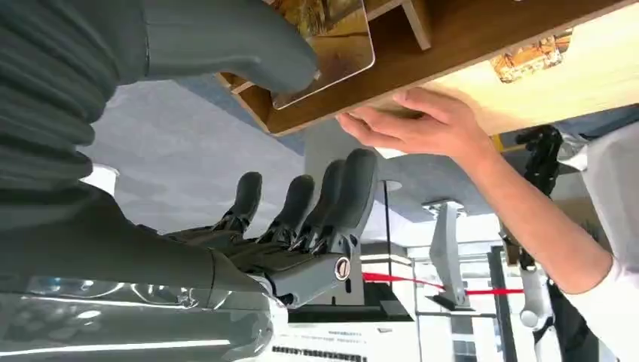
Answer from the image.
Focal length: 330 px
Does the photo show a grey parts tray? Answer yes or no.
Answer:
No
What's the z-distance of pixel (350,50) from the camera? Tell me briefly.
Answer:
Approximately 12.3 cm.
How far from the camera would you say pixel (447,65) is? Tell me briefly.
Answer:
Maybe 12.8 cm.
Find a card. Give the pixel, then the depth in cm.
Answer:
(331,45), 12.7 cm
